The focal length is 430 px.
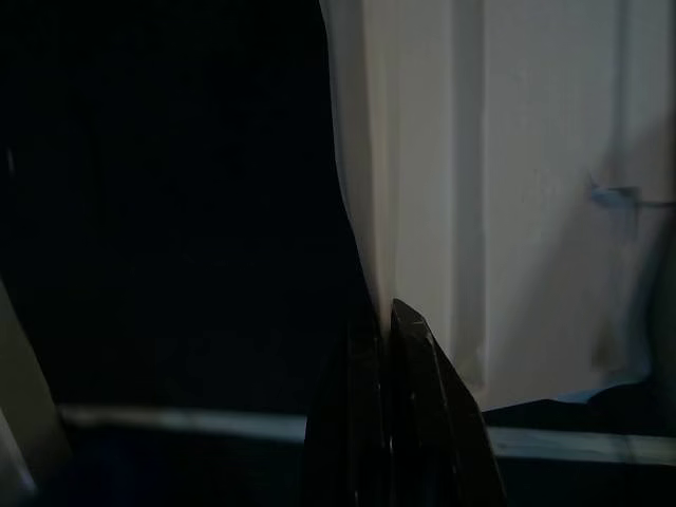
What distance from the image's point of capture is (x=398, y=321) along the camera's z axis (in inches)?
3.45

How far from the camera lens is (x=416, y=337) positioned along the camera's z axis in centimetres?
8.5

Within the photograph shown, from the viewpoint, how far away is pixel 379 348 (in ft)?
0.273

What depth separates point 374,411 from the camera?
0.236ft

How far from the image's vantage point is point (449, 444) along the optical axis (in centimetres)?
6.7

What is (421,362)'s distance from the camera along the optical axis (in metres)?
0.081

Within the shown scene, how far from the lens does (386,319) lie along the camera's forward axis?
100 mm

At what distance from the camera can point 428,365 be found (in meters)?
0.080

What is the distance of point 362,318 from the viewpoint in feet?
0.283
